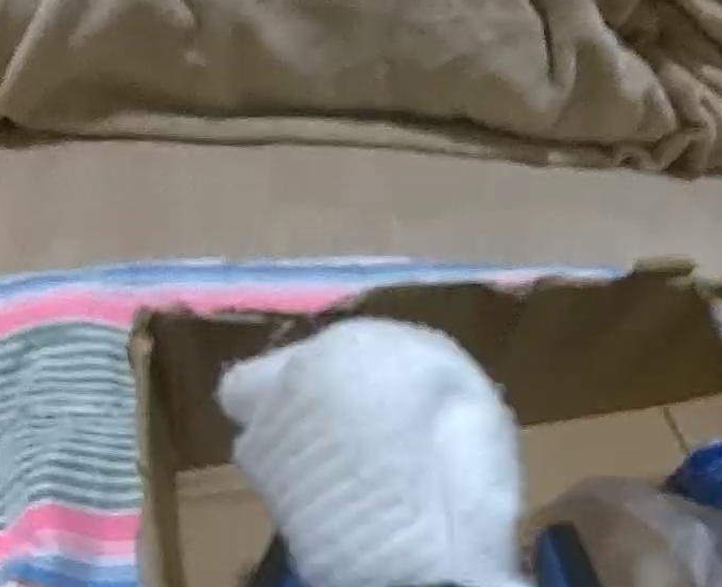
Prompt: Guess how far the rolled white sock located at column 406, row 545 is from the lens. Reply in plain English.
Response: Roughly 9.2 cm from the viewpoint.

Prompt: What's the camera depth reading for the surface at column 287, row 401? Reply in plain English.
Response: I'd estimate 10.1 cm.

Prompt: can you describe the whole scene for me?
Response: a white, ribbed fabric item is held up close to the camera, over a worn cardboard box with a few things in it. the box sits on a striped cloth with pink, blue, white and greyish green bands. behind it there's a plain pale surface and a bunched-up beige blanket or cloth.

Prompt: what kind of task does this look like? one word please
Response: packing

Prompt: In this picture, how far from the camera is the spot located at column 717, row 470? Reply in plain English.
Response: I'd estimate 19.8 cm.

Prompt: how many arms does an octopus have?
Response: an octopus has eight arms.

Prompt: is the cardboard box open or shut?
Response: the box is open at the top.

